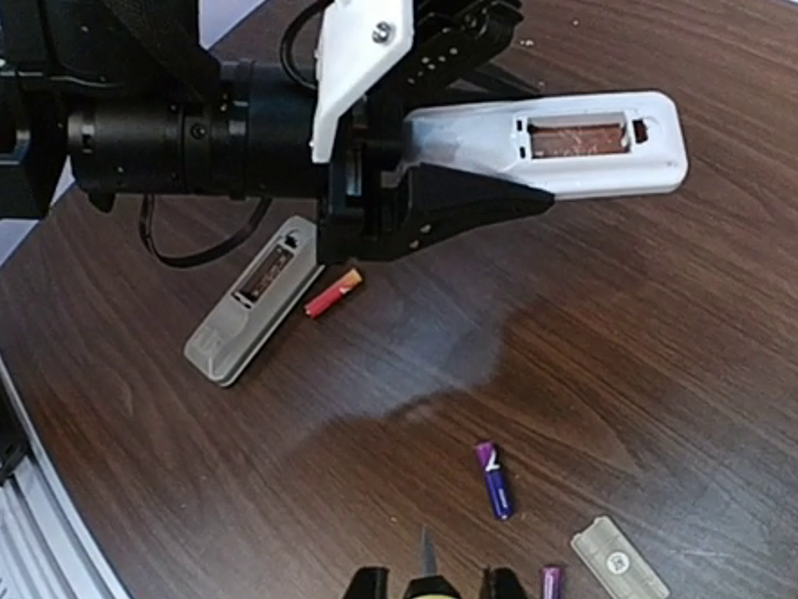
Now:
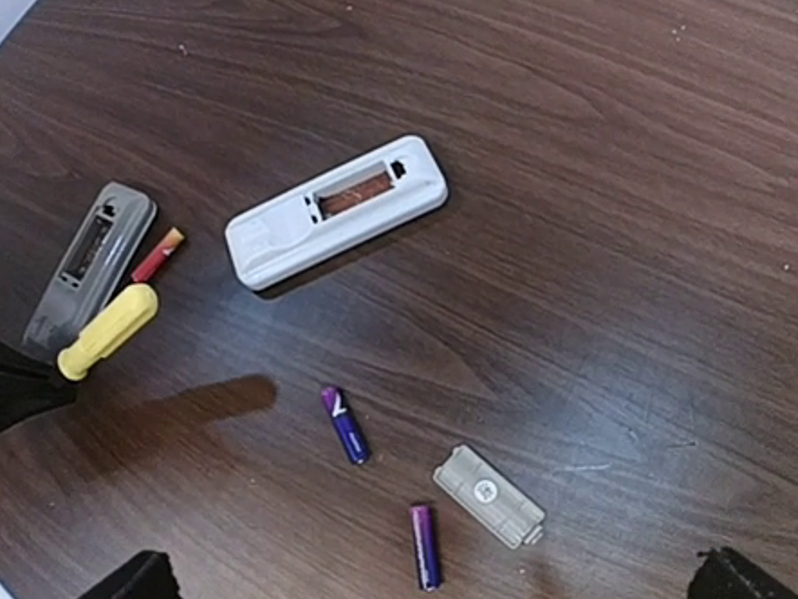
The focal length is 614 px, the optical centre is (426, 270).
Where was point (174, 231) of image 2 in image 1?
[353, 272]
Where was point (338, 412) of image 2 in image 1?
[491, 467]
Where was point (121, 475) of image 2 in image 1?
[261, 492]
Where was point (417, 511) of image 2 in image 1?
[550, 572]
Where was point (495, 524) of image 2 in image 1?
[621, 595]
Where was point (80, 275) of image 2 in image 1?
[253, 297]
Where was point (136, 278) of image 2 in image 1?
[309, 310]
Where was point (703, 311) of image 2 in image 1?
out of view
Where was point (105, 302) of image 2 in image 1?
[273, 328]
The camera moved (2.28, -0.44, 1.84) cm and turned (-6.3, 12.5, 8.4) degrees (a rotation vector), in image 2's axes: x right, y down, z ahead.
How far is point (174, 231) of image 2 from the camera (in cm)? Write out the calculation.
Match in image 1: (353, 272)
Lens distortion: too large to triangulate
Estimated depth ≈ 37.2 cm
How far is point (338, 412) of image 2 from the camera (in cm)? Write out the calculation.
Match in image 1: (491, 467)
Lens distortion: too large to triangulate
Estimated depth ≈ 31.2 cm
